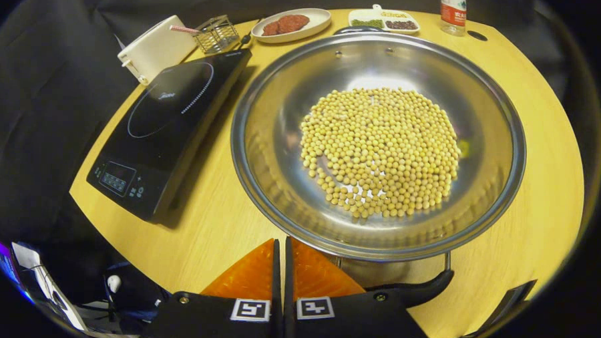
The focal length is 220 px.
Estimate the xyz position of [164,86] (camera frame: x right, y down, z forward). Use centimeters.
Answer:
(-25.8, -17.6, 32.1)

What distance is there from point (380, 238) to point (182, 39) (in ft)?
2.274

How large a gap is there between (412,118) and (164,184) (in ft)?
0.934

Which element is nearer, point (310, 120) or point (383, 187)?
point (383, 187)

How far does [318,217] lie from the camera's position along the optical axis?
0.570 ft

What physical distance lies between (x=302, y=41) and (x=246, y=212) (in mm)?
396

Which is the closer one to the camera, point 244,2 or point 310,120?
point 310,120

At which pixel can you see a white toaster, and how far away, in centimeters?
(152, 48), 36.9 centimeters

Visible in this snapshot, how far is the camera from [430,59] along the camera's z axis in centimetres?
19.4

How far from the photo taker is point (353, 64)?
24.0 centimetres

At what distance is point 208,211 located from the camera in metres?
0.223

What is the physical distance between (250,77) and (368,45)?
0.707 feet

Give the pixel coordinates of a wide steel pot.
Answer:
(263, 187)

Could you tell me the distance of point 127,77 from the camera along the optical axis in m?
0.707

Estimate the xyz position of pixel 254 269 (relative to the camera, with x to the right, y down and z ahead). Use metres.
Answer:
(-0.023, 0.061, 0.101)

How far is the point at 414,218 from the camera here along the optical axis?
0.161 m

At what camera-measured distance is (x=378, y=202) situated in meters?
0.177

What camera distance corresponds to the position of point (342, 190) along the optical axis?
19.3 centimetres

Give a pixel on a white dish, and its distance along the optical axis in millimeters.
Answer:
(384, 21), 349 millimeters

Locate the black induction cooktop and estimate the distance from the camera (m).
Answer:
[170, 121], 0.252 m

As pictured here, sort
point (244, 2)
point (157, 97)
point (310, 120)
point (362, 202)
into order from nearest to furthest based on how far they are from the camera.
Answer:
point (362, 202) → point (310, 120) → point (157, 97) → point (244, 2)

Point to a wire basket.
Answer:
(216,33)
